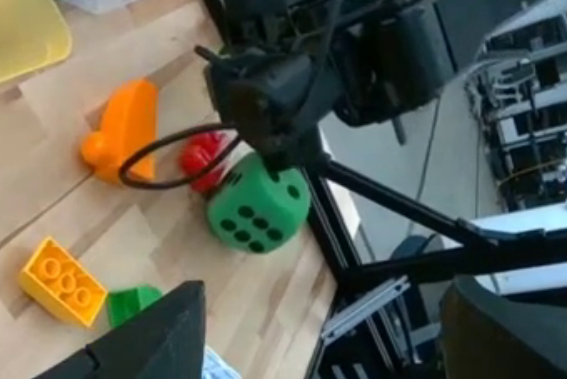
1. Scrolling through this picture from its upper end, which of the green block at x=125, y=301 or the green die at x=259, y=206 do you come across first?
The green die.
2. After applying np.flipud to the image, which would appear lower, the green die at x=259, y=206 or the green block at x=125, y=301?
The green die.
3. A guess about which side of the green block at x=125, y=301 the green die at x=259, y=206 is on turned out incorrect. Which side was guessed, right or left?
Left.
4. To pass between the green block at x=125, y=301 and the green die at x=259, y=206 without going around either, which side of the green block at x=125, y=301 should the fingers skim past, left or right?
Right.
